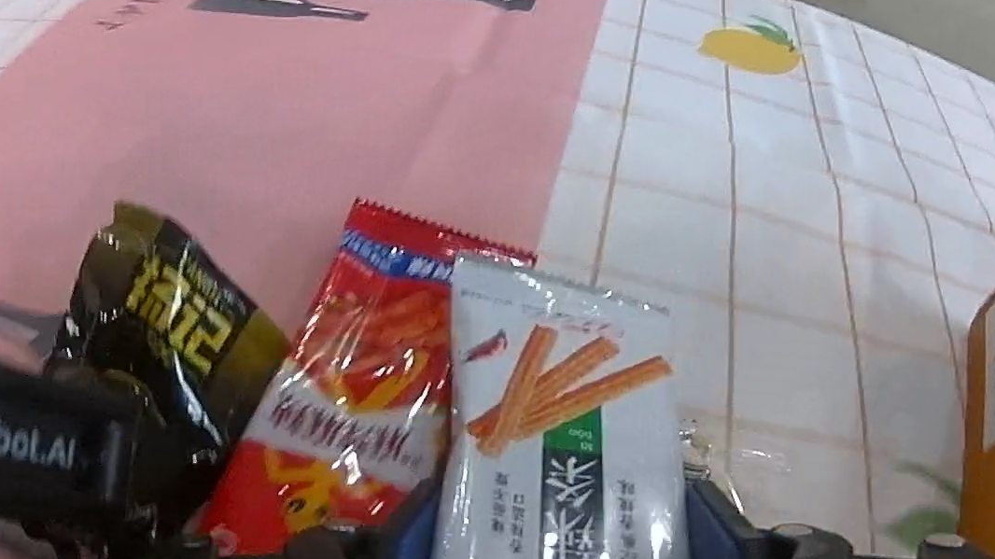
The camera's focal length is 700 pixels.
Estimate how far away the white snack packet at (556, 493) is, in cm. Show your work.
Actual size ≈ 4.4 cm
Edge pixels: (445, 481), (683, 508)
Size in pixels = √((683 - 445)² + (508 - 481)²) = 240 px
Distance = focal length · actual size / size in pixels = 700 · 4.4 / 240 = 12.8 cm
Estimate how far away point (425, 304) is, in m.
0.188
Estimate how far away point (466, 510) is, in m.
0.119
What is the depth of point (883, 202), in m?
0.296
